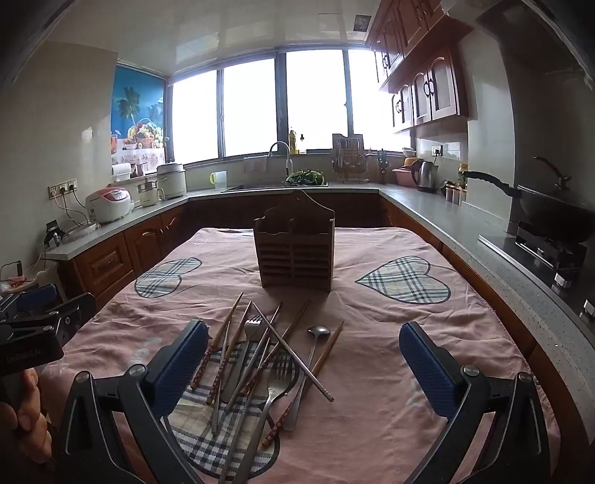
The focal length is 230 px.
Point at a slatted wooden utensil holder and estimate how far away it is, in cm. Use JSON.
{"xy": [294, 236], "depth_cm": 41.5}
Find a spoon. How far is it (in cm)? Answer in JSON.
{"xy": [317, 331], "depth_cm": 32.9}
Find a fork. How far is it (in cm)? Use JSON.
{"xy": [279, 378], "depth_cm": 25.8}
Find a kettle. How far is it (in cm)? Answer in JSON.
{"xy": [424, 172], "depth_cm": 139.4}
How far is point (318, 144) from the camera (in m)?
2.071
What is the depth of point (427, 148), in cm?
167.9
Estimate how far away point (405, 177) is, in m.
1.667
